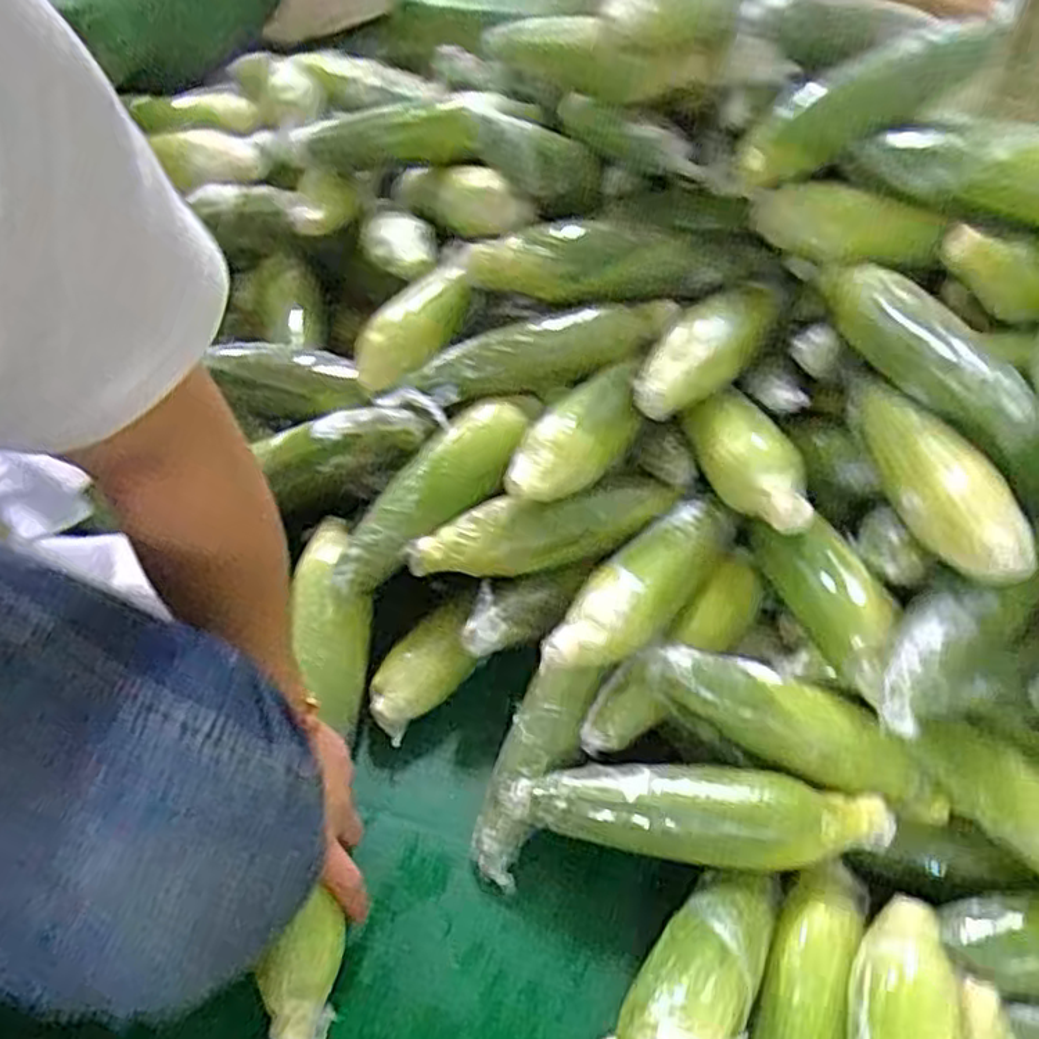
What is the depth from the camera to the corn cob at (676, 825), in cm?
59.6
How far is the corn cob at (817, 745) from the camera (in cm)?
61.4
